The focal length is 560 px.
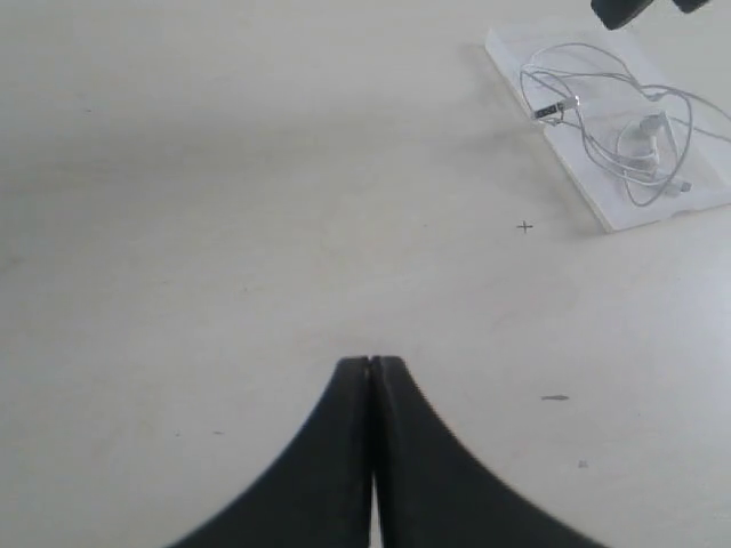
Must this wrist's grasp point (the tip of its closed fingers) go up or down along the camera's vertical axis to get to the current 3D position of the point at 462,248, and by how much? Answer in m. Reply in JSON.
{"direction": "up", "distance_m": 0.032}

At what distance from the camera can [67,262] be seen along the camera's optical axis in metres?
0.29

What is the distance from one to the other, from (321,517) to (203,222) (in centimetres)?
27.0

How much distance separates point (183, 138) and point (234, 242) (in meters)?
0.09

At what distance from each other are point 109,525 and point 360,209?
0.651ft

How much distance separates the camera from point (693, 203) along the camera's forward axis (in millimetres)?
368

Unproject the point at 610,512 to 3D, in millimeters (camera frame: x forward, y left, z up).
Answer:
(255, -111, -118)

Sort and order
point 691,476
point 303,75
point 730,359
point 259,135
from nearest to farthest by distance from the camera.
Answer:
point 691,476 < point 730,359 < point 259,135 < point 303,75

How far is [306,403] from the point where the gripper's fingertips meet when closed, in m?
0.15

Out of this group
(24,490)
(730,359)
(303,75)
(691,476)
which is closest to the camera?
(24,490)

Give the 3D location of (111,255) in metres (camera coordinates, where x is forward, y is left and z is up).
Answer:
(0.297, 0.132, -0.003)

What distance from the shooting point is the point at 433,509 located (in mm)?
65

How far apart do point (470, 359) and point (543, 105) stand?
0.21m

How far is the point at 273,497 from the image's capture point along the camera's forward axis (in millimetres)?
69

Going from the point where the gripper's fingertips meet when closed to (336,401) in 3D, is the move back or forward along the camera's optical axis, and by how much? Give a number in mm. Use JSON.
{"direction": "back", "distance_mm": 25}

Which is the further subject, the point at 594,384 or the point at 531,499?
the point at 594,384

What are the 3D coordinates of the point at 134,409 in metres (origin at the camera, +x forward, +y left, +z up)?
(0.255, 0.103, -0.072)

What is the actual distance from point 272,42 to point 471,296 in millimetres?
238

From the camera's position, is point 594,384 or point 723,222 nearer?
point 594,384

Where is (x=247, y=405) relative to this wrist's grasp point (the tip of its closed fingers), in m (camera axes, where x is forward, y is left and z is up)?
(0.142, 0.056, -0.041)

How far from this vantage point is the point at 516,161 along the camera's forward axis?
372mm

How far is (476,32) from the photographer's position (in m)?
0.45

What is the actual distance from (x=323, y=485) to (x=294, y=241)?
249mm

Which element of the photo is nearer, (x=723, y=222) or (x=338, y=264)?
(x=338, y=264)

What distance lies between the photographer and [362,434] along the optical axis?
0.288ft

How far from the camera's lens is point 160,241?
1.001 feet

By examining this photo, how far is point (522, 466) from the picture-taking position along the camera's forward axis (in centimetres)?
26.2
